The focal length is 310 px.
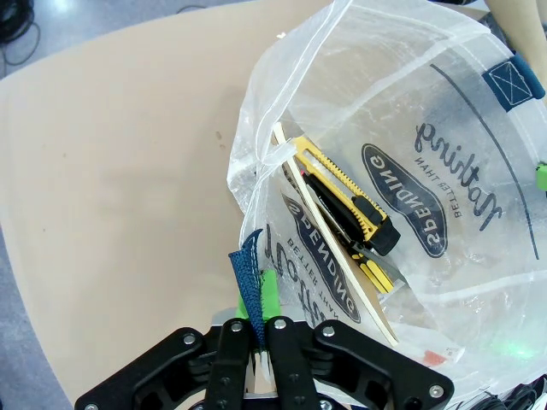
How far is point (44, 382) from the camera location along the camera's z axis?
3.904ft

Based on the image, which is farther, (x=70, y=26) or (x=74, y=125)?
(x=70, y=26)

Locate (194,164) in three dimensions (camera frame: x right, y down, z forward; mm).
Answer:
(-89, -51, 340)

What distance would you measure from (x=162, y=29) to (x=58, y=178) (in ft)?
0.74

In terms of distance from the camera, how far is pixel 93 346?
12.89 inches

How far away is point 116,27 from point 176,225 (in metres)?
1.27

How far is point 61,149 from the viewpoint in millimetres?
312

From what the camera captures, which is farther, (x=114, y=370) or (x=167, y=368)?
(x=114, y=370)

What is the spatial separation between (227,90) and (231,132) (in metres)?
0.05

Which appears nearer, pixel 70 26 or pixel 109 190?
pixel 109 190

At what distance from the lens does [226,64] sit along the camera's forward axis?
340 mm

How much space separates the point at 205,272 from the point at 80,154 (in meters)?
0.21

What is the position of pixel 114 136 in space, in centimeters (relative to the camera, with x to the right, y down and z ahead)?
(-18.6, -8.6, 32.3)

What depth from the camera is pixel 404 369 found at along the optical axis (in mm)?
80

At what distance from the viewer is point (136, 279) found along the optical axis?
0.34m

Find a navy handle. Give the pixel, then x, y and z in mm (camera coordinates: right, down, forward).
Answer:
[246, 273], at (-11, 26, 124)

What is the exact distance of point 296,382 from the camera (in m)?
0.08

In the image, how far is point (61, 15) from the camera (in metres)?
1.03
